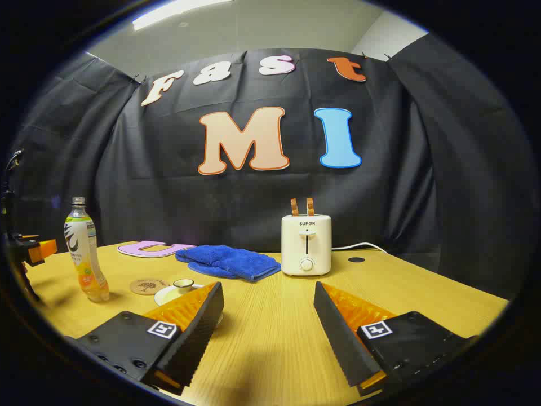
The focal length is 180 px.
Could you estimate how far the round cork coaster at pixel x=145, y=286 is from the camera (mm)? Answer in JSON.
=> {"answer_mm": 281}
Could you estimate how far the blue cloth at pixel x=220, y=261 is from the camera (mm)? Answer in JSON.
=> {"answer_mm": 485}
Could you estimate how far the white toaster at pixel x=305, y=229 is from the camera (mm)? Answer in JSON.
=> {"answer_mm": 414}
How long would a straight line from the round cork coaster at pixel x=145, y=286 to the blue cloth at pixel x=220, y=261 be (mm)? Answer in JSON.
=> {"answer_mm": 239}
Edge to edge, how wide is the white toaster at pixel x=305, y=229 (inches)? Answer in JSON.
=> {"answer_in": 4.9}
